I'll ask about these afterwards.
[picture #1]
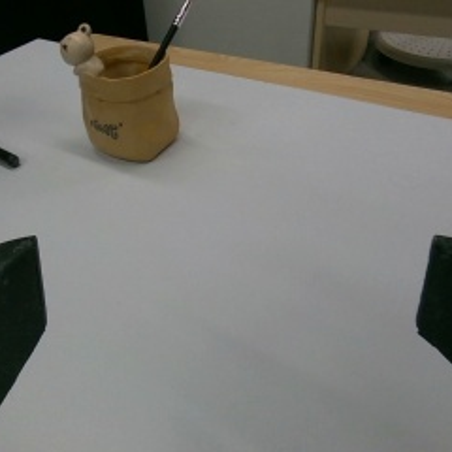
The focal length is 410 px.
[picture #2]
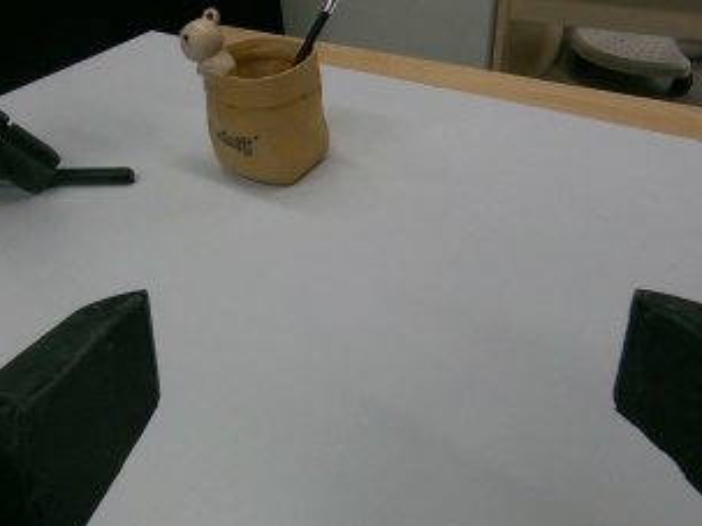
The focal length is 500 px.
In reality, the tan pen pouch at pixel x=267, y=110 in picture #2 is 0.075 m wide.
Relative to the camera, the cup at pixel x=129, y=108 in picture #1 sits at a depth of 0.323 m.
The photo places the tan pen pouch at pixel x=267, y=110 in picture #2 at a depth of 0.312 m.
